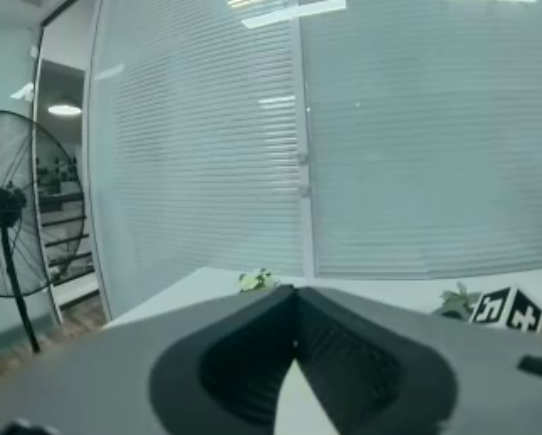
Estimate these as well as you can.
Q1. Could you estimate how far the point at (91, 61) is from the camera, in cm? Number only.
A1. 102.5

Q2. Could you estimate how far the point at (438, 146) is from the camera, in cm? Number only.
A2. 59.1

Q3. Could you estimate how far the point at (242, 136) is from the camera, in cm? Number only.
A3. 79.9

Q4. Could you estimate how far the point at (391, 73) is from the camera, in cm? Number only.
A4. 58.8

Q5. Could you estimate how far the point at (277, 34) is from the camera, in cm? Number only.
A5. 68.1

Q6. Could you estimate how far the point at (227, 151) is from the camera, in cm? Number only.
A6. 83.0

